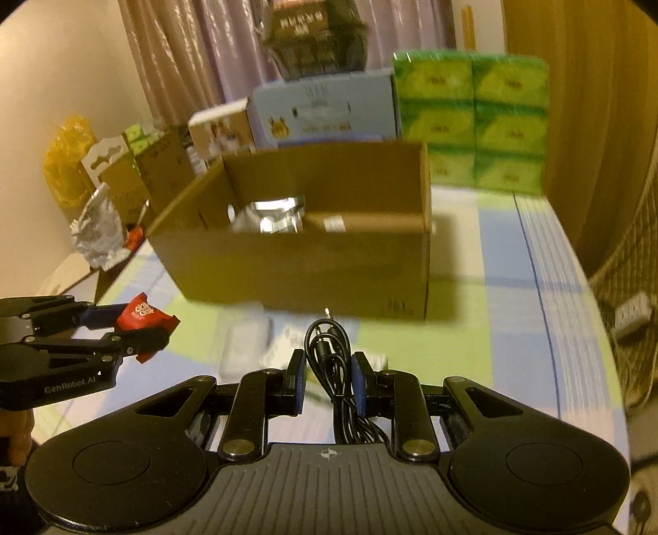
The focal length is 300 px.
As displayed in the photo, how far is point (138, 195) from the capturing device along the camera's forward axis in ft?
3.608

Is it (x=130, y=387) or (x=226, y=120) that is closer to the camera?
(x=130, y=387)

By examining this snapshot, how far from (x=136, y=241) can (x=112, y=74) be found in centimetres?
134.0

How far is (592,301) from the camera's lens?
29.1 cm

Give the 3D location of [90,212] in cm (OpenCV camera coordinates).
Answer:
(-96.2, -28.9, 95.0)

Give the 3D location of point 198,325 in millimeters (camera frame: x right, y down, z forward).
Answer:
(-173, 56, 385)

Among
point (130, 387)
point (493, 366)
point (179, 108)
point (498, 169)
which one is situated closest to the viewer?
point (493, 366)

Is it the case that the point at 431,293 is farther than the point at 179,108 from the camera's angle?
No

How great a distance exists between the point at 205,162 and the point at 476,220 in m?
0.559

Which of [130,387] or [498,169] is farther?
[498,169]

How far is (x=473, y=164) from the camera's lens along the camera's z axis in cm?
47.2

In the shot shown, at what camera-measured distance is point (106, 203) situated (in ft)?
3.281

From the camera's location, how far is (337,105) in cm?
49.2

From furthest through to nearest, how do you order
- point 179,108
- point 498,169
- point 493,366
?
point 179,108 → point 498,169 → point 493,366

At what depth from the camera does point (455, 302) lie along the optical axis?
13.46 inches

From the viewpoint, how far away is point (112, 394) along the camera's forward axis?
0.318 metres

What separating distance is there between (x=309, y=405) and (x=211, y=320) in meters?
0.186

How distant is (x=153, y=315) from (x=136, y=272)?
1.261 feet

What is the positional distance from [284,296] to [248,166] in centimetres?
25.3

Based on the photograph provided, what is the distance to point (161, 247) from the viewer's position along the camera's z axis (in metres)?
0.347

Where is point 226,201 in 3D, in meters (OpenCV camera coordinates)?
(-0.173, -0.140, 0.493)

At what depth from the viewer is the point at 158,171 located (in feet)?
3.770

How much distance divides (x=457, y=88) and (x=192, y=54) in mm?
1577
